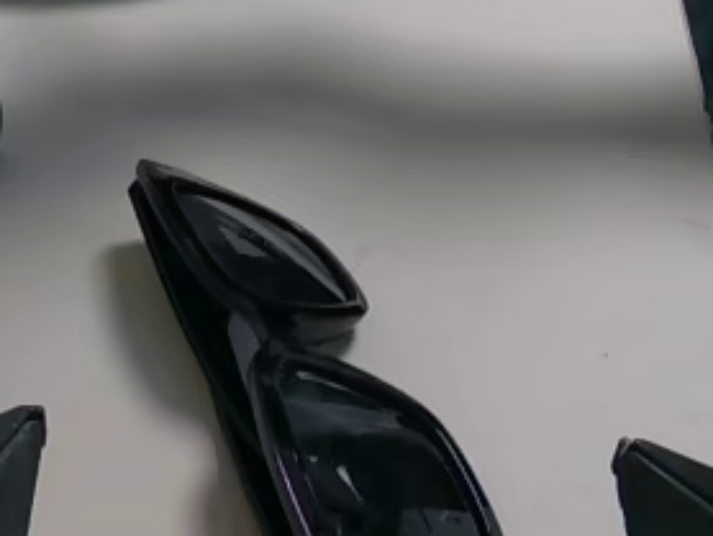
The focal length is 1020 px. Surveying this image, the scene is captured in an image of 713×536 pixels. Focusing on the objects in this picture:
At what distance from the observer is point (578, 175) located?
1.144 feet

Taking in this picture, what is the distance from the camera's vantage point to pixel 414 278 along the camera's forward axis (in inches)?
11.28

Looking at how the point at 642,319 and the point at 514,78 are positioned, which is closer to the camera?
the point at 642,319

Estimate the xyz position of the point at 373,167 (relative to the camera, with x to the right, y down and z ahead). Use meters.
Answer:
(0.005, -0.031, 0.335)

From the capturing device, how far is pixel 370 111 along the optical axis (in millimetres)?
366

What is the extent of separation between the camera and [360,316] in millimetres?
260

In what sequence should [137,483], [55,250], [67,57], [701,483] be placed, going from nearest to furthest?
[701,483] → [137,483] → [55,250] → [67,57]

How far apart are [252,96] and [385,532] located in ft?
0.66

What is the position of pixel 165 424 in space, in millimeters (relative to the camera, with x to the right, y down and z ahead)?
(-43, 35, 224)

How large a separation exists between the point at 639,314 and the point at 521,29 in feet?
0.61

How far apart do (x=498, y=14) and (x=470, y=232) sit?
0.553ft

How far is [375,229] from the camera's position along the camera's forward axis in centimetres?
30.5

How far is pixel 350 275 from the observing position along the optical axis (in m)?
0.27

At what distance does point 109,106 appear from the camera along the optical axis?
34.0 centimetres

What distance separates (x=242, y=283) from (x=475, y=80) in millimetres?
178

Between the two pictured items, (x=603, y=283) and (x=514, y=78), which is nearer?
(x=603, y=283)

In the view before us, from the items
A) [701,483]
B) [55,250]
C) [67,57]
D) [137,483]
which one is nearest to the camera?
[701,483]

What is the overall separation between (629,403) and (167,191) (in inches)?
5.10

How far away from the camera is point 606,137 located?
0.37 meters

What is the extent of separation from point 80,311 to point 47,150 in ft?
0.27

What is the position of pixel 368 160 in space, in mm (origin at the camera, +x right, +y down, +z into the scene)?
(3, -34, 337)

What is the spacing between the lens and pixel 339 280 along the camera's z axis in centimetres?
26.7
